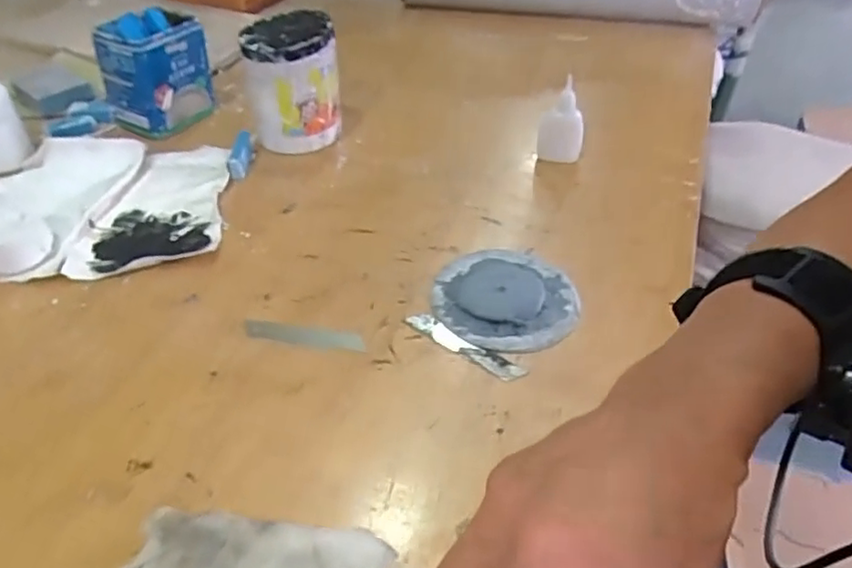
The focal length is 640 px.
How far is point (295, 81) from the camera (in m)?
0.664
